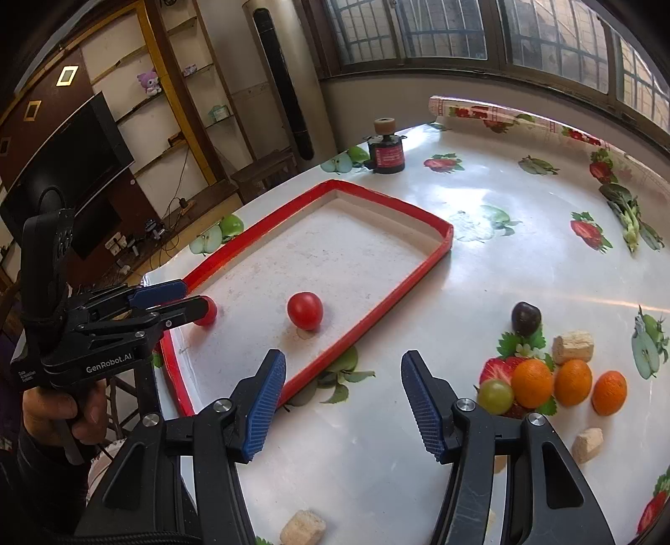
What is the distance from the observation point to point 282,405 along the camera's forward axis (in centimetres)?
19.1

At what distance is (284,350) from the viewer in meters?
0.221

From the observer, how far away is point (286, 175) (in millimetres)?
1707

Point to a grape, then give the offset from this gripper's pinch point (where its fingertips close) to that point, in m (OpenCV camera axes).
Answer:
(496,396), offset (0.102, 0.035, 0.010)

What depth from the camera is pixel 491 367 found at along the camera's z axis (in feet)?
0.559

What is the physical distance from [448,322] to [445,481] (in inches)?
5.11

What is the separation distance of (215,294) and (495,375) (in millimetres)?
306

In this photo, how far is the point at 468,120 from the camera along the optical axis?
0.450 m

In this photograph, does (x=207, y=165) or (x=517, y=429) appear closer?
(x=517, y=429)

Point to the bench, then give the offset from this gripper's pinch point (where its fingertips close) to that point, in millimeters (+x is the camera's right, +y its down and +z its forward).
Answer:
(523, 260), offset (192, -67, 95)

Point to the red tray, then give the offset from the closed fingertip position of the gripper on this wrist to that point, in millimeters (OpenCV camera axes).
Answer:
(423, 268), offset (69, -54, 85)

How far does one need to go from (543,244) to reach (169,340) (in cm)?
44.2

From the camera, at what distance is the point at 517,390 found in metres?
0.137

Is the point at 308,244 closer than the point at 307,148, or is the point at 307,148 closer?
the point at 308,244

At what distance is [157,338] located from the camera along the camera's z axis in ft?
0.438

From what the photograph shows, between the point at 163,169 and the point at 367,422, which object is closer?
the point at 367,422

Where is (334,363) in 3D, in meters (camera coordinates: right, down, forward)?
(-0.006, 0.061, 0.206)

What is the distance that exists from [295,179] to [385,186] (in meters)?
0.150

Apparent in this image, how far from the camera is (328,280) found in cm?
26.3

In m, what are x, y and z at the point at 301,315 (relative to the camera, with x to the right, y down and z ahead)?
(-0.033, 0.023, 0.213)

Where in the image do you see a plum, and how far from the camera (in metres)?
(525, 318), 0.166 metres
